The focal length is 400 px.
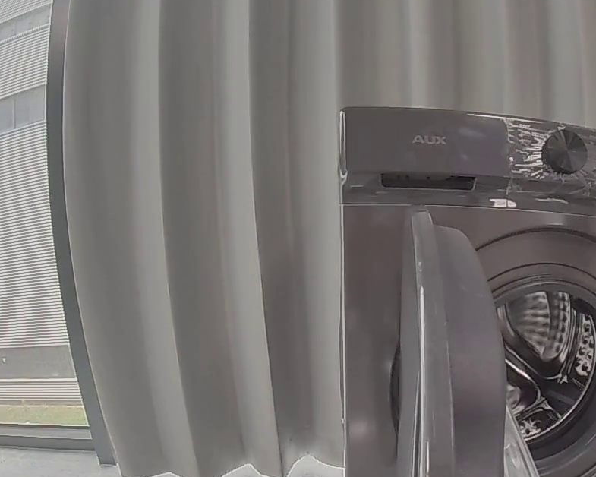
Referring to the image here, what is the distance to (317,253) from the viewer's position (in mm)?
958

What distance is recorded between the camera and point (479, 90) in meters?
0.953

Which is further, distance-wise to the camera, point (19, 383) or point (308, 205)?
point (19, 383)

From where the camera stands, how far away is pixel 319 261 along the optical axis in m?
0.957

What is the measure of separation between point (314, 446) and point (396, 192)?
810mm

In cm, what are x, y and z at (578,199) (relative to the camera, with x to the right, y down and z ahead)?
(37.2, -7.4, 47.1)

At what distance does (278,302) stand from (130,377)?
0.463 m

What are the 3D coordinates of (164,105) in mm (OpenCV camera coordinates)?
(-307, -317, 925)

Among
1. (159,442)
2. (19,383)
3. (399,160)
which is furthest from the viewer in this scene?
(19,383)

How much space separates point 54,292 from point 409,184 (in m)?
1.219

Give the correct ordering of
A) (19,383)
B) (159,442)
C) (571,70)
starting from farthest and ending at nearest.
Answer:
1. (19,383)
2. (159,442)
3. (571,70)

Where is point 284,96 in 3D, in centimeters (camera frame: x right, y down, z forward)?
(-3.5, -33.7, 95.5)

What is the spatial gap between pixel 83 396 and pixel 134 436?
0.234 metres

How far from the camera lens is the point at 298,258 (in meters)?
0.978

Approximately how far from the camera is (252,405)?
3.200ft

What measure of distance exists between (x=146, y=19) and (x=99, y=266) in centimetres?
61.0

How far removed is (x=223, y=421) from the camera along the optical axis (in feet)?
3.225

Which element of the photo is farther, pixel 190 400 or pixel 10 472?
pixel 10 472

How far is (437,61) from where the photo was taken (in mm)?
931

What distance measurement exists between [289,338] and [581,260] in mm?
687

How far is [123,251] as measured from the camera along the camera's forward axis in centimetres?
98.9

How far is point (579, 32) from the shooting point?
84.4cm
